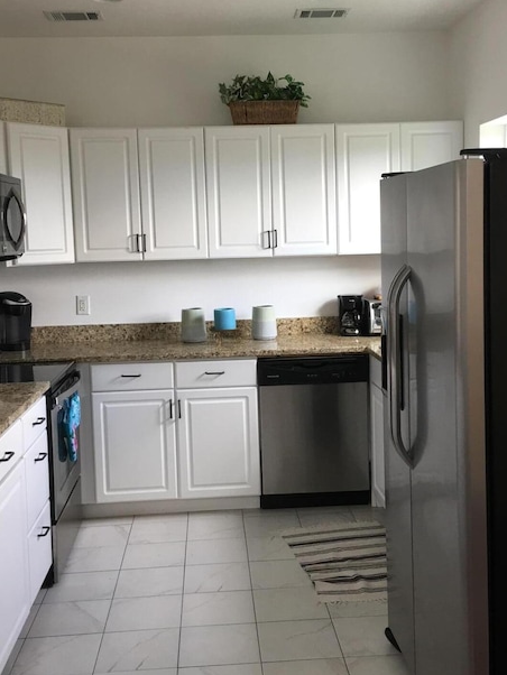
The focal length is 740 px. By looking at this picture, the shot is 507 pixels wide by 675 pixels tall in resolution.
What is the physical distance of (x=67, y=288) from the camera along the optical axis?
14.8 ft

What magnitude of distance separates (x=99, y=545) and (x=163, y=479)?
503 millimetres

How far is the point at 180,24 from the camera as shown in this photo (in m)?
4.08

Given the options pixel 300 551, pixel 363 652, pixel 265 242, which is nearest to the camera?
pixel 363 652

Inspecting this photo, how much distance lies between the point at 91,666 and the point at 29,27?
3.28 metres

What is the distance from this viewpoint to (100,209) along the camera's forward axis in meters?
4.16

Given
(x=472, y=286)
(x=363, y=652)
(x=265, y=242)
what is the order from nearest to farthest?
(x=472, y=286), (x=363, y=652), (x=265, y=242)

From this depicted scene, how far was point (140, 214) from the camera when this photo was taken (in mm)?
4177

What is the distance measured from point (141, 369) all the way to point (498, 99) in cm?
236

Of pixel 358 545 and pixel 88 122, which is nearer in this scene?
pixel 358 545

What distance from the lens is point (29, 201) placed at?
4026 millimetres

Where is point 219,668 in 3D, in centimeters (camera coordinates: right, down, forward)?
(-12, 117, 266)

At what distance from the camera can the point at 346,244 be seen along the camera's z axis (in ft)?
14.1

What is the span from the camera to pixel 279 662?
2693 mm

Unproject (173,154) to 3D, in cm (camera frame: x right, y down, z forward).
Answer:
(-45, -104, 414)

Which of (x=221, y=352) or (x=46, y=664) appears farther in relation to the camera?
(x=221, y=352)

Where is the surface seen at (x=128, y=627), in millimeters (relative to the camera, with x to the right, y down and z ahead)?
(-492, 1139, 2967)

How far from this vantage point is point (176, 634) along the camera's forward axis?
2.90m

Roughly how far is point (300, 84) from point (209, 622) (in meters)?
2.89

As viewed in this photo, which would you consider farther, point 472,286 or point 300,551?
point 300,551

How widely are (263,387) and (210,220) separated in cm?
101

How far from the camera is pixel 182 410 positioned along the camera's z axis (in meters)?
4.05

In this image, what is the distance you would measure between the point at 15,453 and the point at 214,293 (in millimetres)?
2075
